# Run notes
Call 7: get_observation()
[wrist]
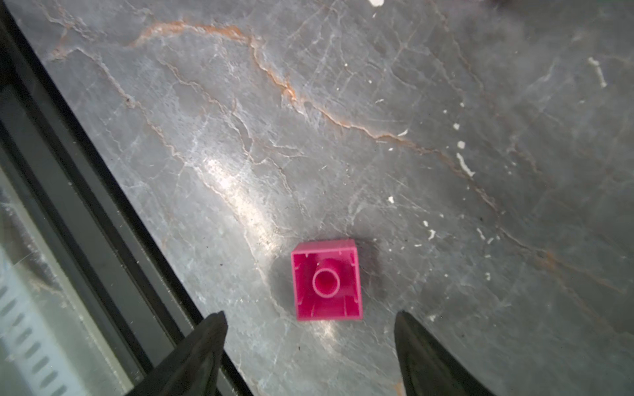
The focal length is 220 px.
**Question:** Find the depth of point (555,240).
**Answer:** 11.3 cm.

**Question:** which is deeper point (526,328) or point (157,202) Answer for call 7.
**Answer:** Point (157,202).

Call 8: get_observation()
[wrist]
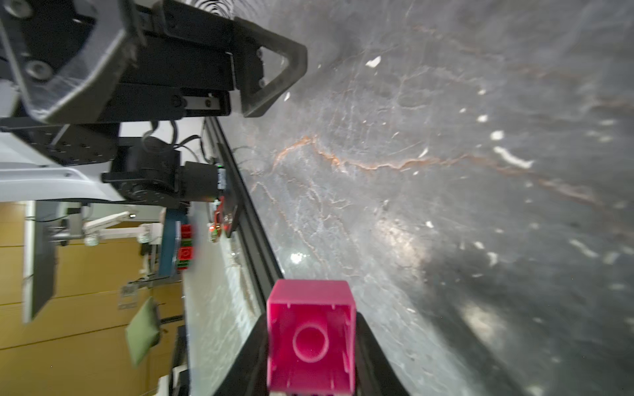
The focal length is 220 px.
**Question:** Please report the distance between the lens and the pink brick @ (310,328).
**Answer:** 8.1 cm.

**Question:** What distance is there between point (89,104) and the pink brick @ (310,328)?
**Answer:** 12.8 cm.

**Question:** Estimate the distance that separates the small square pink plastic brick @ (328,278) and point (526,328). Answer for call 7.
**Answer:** 10.8 cm.

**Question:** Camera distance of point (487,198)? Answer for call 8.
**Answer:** 9.3 cm.

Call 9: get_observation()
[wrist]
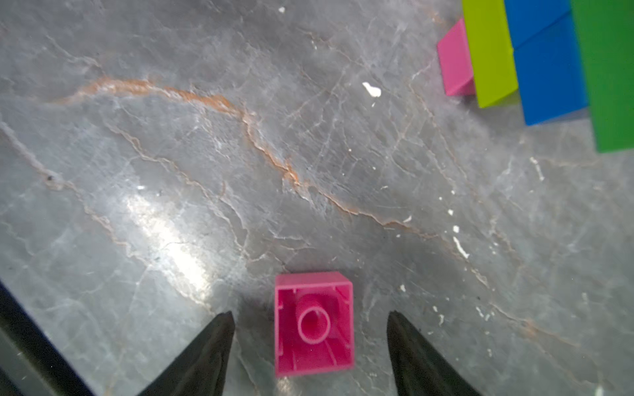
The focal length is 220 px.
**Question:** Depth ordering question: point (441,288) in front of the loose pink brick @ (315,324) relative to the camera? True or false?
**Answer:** False.

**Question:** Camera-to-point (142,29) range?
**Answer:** 11.0 cm.

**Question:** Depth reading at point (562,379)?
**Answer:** 13.0 cm.

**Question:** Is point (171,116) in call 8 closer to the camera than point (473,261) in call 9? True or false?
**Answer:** False.

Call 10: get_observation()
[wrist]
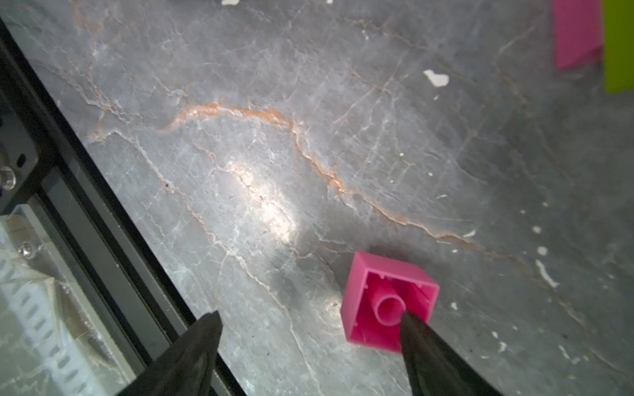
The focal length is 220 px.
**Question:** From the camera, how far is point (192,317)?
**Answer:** 14.5 cm.

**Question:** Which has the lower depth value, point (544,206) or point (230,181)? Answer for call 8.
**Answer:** Point (544,206).

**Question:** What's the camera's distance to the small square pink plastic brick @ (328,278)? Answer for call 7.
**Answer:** 10.9 cm.

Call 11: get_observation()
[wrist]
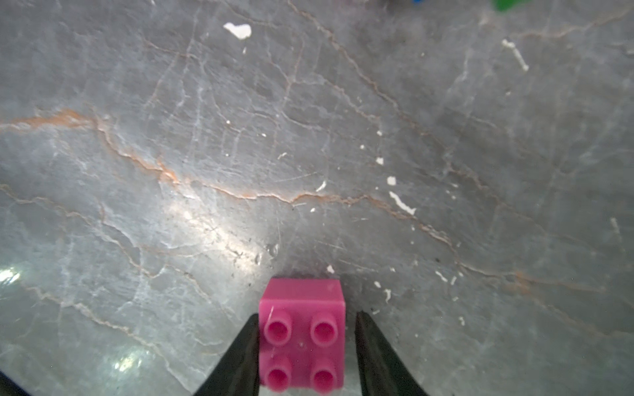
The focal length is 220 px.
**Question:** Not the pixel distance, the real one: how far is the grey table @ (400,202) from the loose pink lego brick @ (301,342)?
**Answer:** 6.6 cm.

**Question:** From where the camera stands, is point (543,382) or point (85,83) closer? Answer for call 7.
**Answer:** Point (543,382).

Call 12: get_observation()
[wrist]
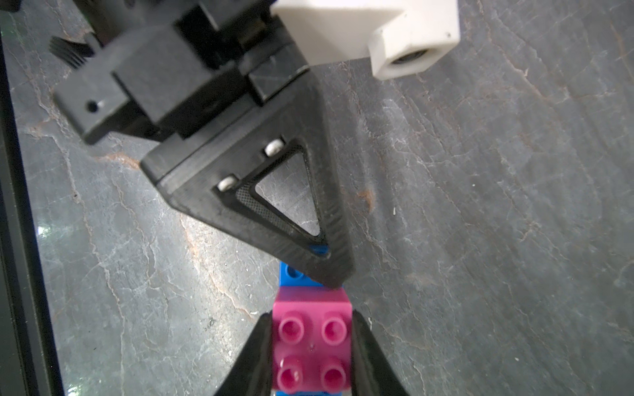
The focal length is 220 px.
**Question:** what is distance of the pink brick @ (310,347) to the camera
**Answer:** 8.5 cm.

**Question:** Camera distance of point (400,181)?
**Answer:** 18.9 cm.

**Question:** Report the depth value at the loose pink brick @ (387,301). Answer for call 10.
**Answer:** 9.9 cm.

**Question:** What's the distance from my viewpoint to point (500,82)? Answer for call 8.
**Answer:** 9.1 cm.

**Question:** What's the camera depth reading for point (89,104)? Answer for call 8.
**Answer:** 9.7 cm.

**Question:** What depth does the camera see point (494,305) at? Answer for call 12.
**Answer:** 18.4 cm.

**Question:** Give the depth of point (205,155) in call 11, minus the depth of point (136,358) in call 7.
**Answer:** -4.7 cm.

